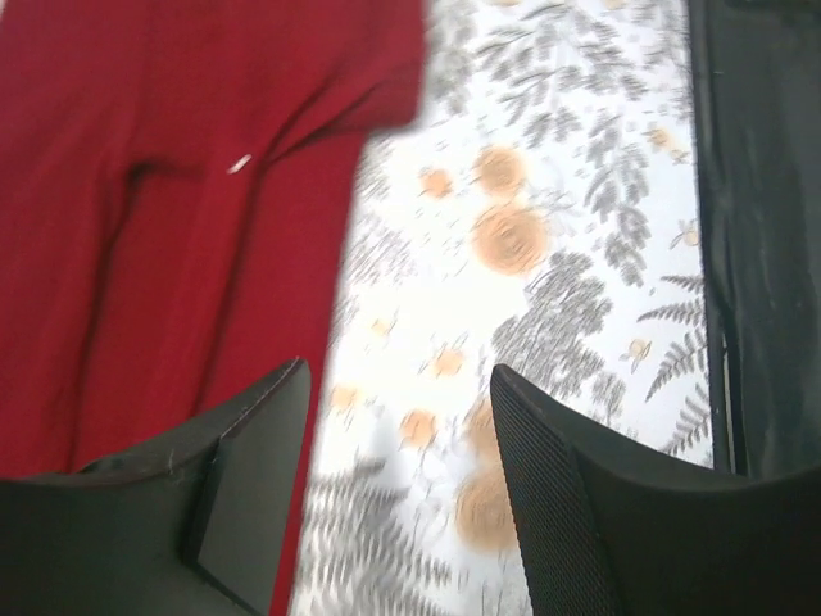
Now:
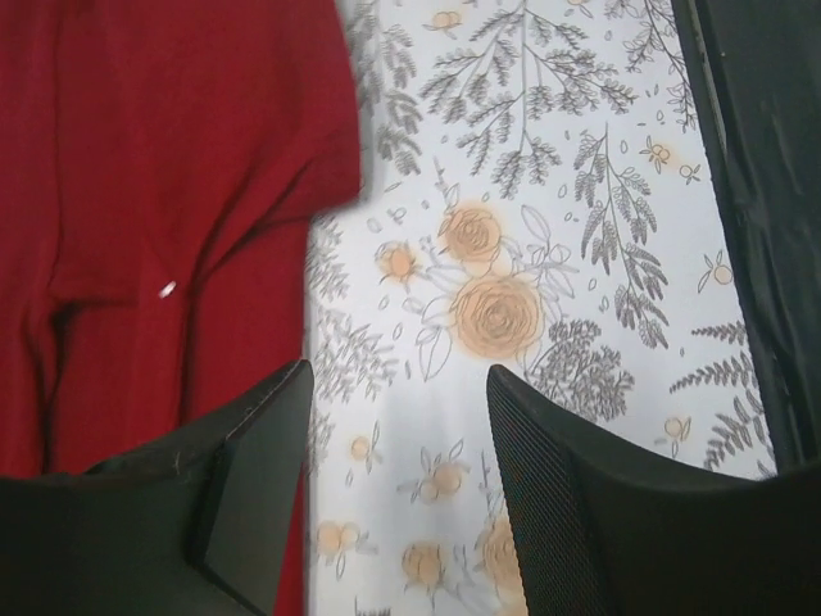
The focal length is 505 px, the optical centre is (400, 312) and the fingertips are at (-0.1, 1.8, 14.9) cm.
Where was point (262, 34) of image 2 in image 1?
out of view
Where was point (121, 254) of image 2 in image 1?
[197, 132]
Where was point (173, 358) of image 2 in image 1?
[232, 225]
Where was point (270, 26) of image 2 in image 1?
out of view
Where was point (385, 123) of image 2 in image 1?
[440, 72]
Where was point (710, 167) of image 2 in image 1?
[694, 155]
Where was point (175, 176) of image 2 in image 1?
[258, 75]
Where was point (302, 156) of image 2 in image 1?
[373, 79]
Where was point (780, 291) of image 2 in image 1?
[732, 260]
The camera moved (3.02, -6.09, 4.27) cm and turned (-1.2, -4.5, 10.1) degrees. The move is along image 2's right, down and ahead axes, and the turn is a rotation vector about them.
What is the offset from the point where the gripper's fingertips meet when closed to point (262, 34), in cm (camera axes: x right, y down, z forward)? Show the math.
In image 1: out of view, so can't triangulate
Depth by eye ≈ 25.2 cm
Right of the camera ≈ -7.0 cm
Down from the camera ≈ -14.1 cm
From the fingertips = (right, down, depth) - fingertips = (-7.0, -14.1, 25.2) - (-0.1, 1.8, 14.9) = (-6.9, -15.9, 10.3) cm
Would closing now pinch that exact spot? no
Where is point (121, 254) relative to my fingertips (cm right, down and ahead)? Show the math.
In image 1: (197, 132)
Lens distortion: small
With the camera's turn undone = (197, 132) rotated by (1.2, 4.5, -10.1) degrees = (212, 160)
Parallax in y = 160 - 254 = -94 px
Pixels from centre = 160 - 312 = -152 px
Depth = (focal length * move down - pixels from centre * move ahead) / parallax = (505 * (-6.09) - (-152) * 4.27) / (-94) = (-3075.45 - (-649.04)) / (-94) = -2426.41 / (-94) = 25.8 cm
Right of the camera ≈ -14.4 cm
Down from the camera ≈ -3.0 cm
From the fingertips = (right, down, depth) - fingertips = (-14.4, -3.0, 25.8) - (-0.1, 1.8, 14.9) = (-14.3, -4.8, 10.9) cm
Would closing now pinch that exact spot? no
